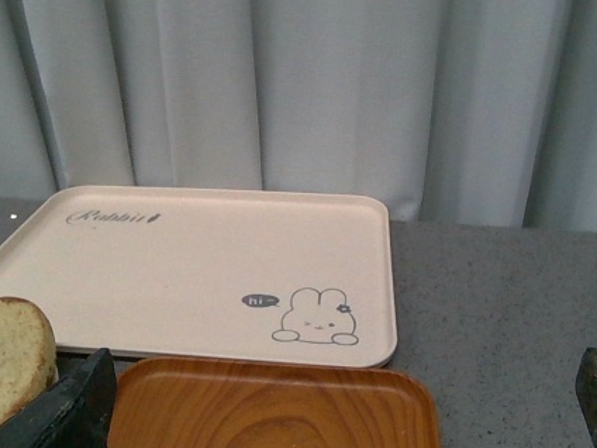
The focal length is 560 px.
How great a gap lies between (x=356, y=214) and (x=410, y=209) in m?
0.059

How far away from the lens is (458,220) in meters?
0.631

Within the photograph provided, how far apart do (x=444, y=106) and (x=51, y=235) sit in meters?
0.429

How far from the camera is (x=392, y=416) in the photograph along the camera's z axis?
378mm

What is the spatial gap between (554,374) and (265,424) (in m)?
0.219

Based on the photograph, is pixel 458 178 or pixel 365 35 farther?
pixel 458 178

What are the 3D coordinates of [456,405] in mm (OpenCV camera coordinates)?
(111, 127, 391)

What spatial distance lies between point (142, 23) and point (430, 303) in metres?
0.383

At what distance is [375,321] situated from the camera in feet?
1.531

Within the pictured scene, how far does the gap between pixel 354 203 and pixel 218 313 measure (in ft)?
0.717

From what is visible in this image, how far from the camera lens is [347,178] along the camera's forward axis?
0.612 metres

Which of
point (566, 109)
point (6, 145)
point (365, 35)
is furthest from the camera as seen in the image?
point (6, 145)

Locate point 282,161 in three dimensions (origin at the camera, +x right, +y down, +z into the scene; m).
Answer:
(-0.018, -0.068, 0.614)

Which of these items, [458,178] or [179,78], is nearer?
[179,78]

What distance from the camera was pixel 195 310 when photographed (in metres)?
0.482

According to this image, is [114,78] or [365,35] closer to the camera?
[365,35]

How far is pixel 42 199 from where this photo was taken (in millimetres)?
657

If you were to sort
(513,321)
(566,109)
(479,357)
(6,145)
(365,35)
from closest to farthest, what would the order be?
(479,357) → (513,321) → (365,35) → (566,109) → (6,145)

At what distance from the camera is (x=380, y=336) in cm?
45.0

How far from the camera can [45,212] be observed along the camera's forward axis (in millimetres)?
612

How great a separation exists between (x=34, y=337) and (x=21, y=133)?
0.349 metres

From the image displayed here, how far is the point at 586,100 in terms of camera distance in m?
0.559

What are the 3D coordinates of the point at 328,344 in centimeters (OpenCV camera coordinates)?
(2.4, 9.5, 44.3)
